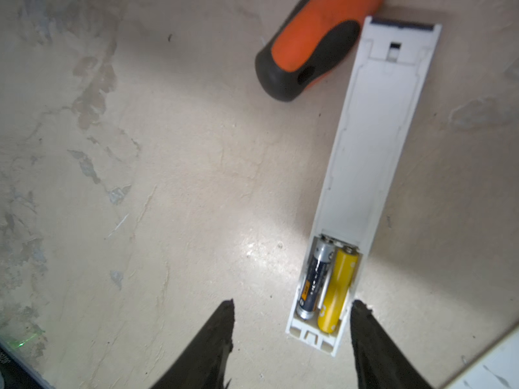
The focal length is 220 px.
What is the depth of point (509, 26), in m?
0.10
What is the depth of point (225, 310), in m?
0.09
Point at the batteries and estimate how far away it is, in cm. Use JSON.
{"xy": [336, 269], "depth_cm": 10.9}
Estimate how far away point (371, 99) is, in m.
0.10
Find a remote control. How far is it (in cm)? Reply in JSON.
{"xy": [371, 151], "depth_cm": 9.7}
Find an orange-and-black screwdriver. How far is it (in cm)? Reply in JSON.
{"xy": [307, 44], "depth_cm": 9.4}
